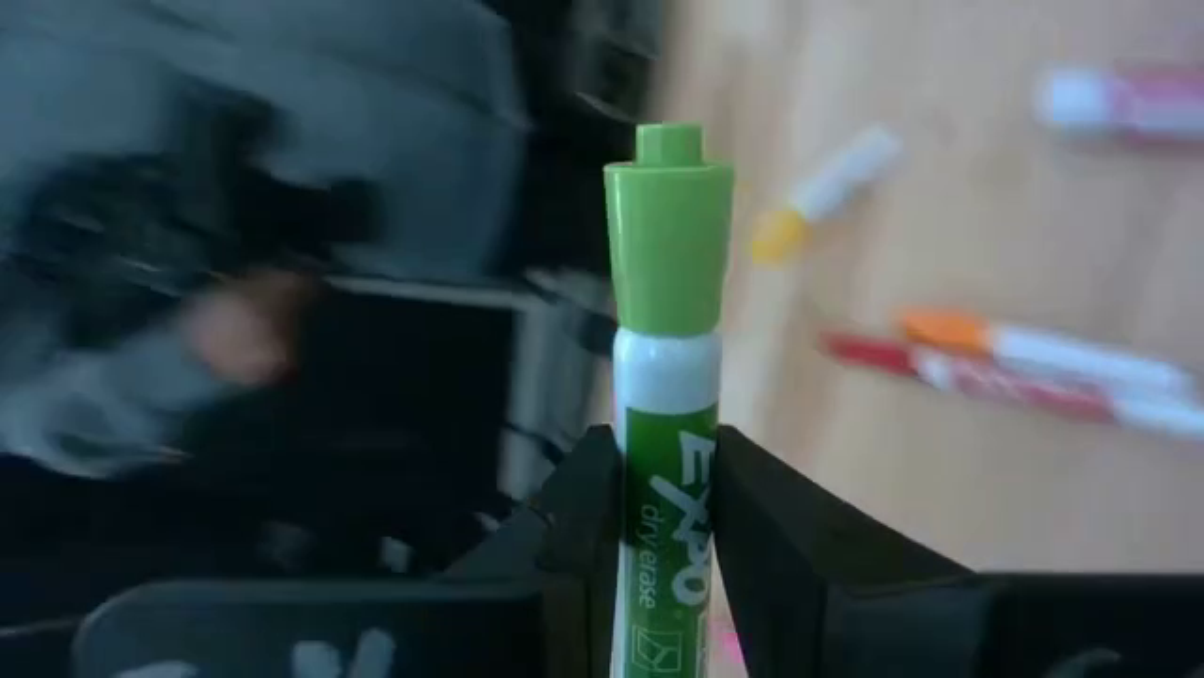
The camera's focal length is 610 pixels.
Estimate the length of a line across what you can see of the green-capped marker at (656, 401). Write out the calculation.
True span ≈ 1.5 cm
Edge pixels: (616, 401), (715, 401)
Span in the image = 715 - 616 = 99 px
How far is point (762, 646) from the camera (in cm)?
7.7
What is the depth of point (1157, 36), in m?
0.188
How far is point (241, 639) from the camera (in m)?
0.036
